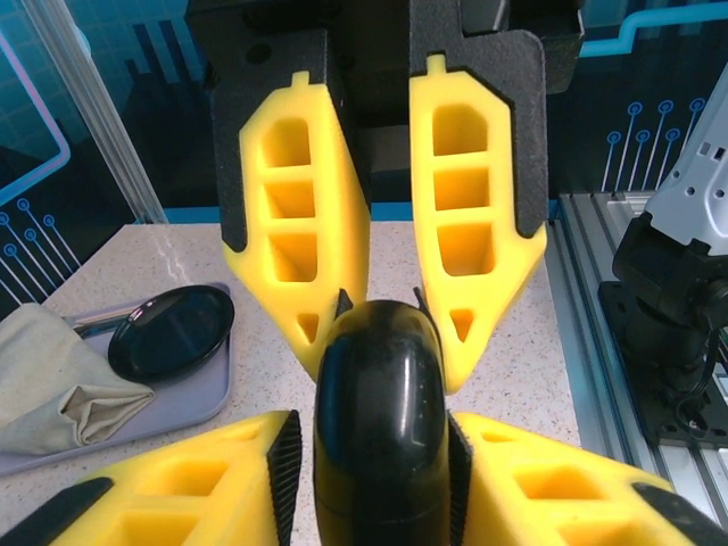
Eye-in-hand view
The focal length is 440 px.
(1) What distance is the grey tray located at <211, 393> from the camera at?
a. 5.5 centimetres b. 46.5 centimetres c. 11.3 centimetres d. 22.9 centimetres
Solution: b.
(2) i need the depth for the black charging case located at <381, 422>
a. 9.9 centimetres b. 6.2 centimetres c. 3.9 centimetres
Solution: b.
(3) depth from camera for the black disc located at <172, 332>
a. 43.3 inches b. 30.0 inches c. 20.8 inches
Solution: c.
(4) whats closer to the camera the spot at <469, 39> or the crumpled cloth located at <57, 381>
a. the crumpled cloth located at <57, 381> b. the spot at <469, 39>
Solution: b.
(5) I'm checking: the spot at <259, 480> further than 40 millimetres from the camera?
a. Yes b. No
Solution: a.
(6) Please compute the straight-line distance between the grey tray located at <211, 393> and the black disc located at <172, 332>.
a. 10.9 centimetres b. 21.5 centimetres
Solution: a.
